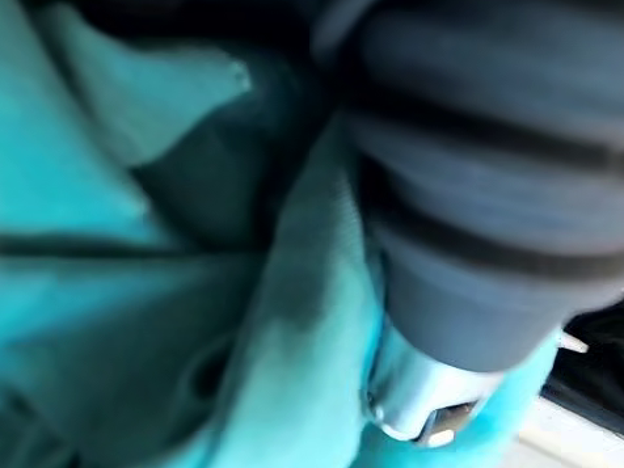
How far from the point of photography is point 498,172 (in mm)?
69

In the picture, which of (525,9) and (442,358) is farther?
(442,358)

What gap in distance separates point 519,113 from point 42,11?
0.10 metres

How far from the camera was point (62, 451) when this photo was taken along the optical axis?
0.10 metres

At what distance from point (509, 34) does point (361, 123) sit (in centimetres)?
2.8

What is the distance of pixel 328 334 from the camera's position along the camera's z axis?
8.7 centimetres

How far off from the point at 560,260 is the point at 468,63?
4.1 cm

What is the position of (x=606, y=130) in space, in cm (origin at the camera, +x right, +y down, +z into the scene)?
(5.1, -1.8, 6.8)

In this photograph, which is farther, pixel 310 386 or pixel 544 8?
pixel 310 386

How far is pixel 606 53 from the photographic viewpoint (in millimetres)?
61

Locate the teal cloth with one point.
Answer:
[87,323]

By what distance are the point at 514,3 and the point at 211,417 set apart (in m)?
0.09

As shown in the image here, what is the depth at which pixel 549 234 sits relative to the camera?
75 mm

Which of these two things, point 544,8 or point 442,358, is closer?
point 544,8

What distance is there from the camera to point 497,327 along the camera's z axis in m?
0.08

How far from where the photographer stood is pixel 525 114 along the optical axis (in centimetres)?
7.0

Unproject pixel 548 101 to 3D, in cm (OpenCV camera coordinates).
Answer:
(4.0, -2.2, 6.7)

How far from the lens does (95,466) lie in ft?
0.31
